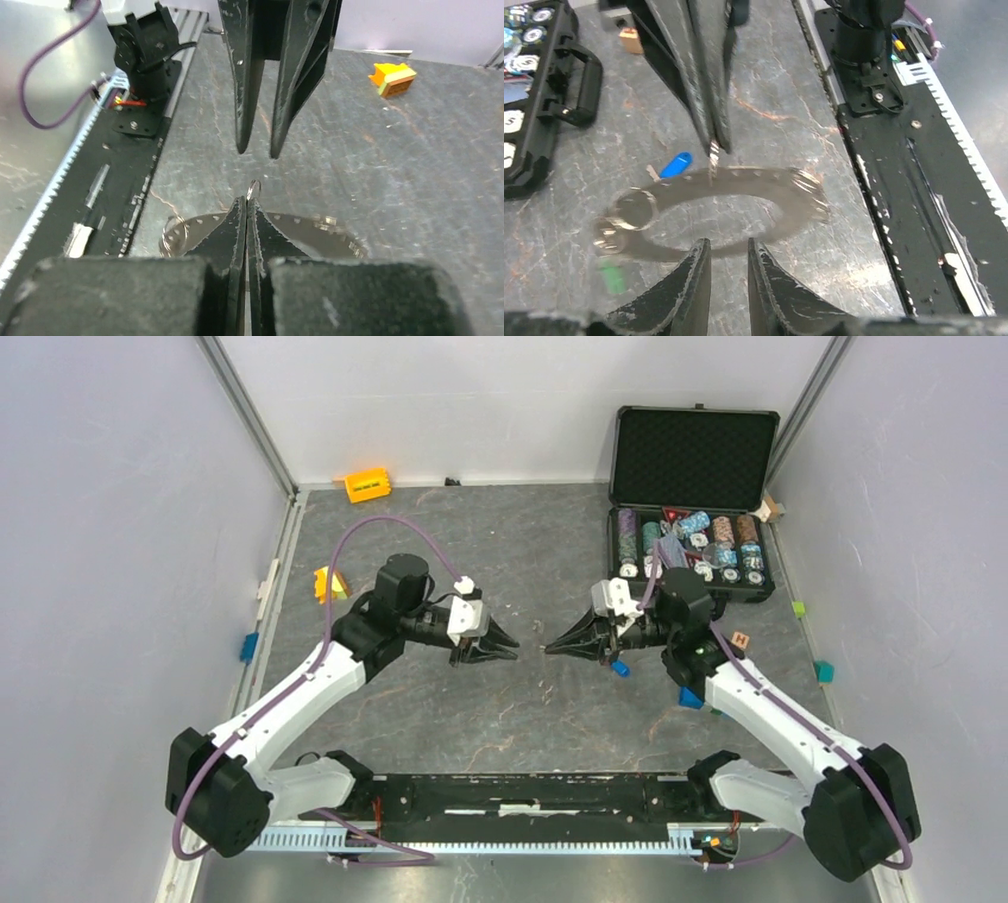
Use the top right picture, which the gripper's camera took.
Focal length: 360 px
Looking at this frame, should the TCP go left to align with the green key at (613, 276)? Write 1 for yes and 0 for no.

1

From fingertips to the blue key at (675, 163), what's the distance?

307 millimeters.

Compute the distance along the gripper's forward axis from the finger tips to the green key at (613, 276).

106 millimeters.

